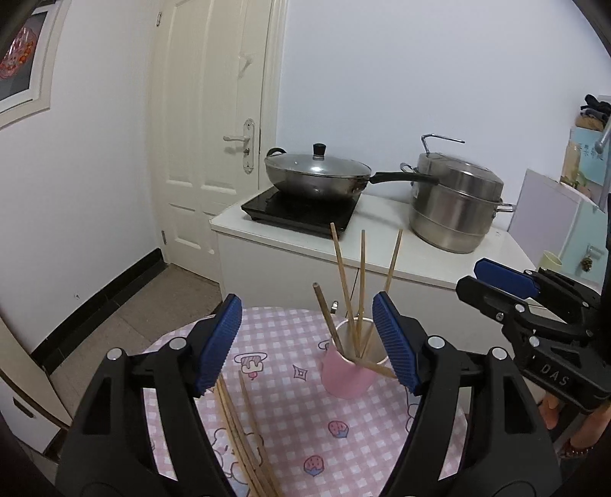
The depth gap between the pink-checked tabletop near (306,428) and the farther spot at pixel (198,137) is 0.820m.
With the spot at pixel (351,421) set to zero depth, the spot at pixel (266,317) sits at 0.172m.
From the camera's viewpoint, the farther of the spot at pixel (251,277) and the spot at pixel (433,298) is the spot at pixel (251,277).
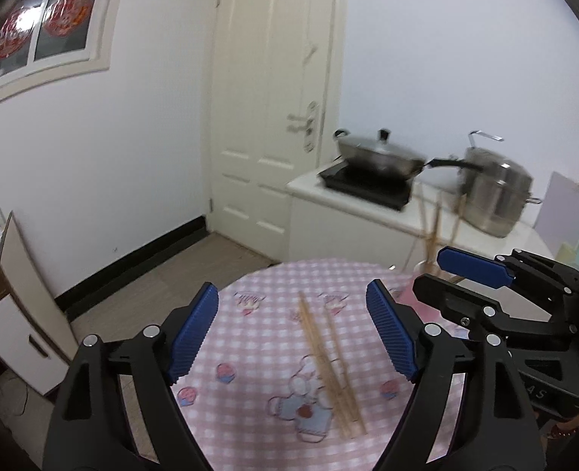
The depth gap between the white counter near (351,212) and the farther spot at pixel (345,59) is 0.199m.
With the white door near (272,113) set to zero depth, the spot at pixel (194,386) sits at -0.890m.
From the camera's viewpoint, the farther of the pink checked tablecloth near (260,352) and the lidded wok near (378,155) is the lidded wok.
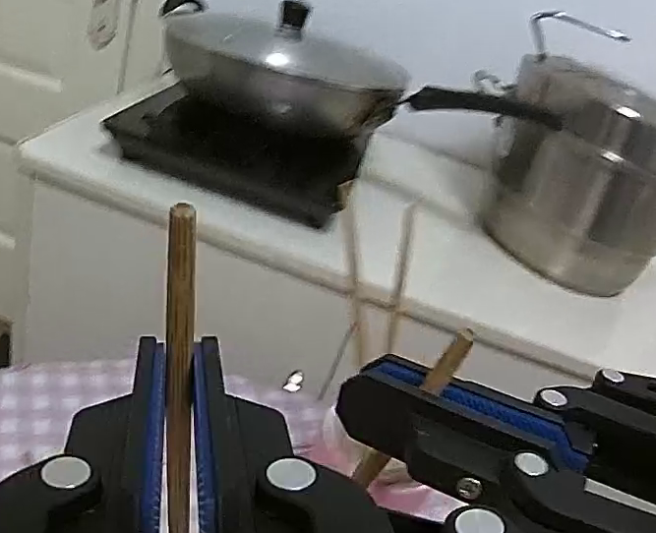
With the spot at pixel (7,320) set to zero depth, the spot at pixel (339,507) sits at -1.324m.
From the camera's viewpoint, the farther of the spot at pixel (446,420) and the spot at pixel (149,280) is the spot at pixel (149,280).
